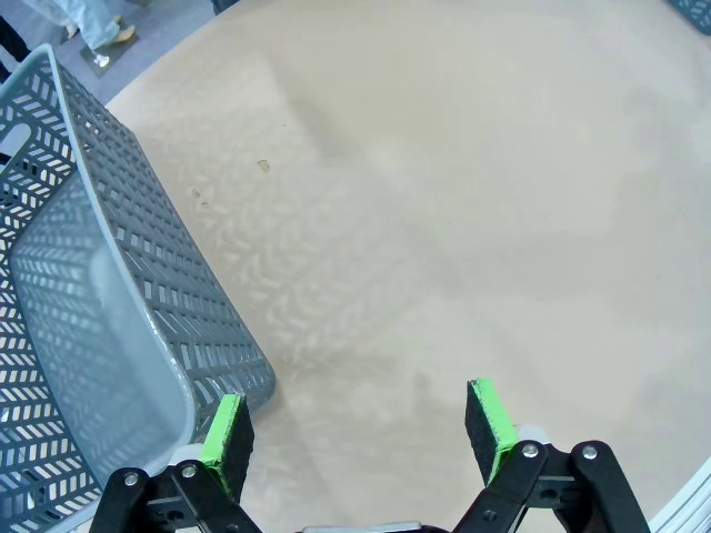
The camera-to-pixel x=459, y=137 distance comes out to 10.8 in.
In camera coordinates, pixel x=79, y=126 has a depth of 7.5 in.
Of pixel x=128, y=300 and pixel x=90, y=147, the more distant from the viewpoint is pixel x=128, y=300.
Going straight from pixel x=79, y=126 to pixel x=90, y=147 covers 0.7 in.
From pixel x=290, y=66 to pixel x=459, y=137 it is 6.0 in.
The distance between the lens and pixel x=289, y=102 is 11.7 in.
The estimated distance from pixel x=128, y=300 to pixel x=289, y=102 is 8.0 in.
